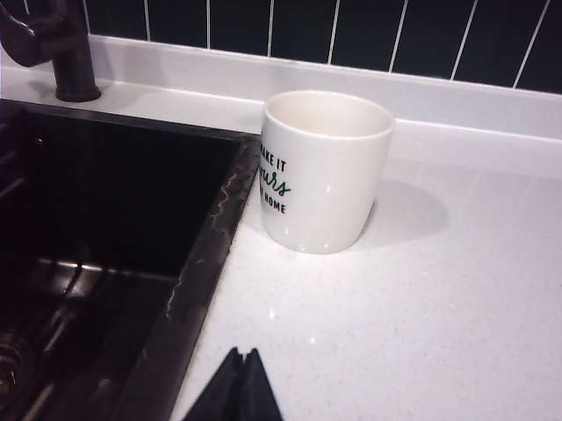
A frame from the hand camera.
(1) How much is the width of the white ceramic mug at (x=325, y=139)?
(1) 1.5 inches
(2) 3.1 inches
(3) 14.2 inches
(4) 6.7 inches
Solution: (2)
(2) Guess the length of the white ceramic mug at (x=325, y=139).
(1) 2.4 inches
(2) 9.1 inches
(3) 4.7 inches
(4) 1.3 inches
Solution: (3)
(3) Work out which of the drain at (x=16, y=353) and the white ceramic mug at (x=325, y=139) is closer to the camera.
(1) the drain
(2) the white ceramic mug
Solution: (2)
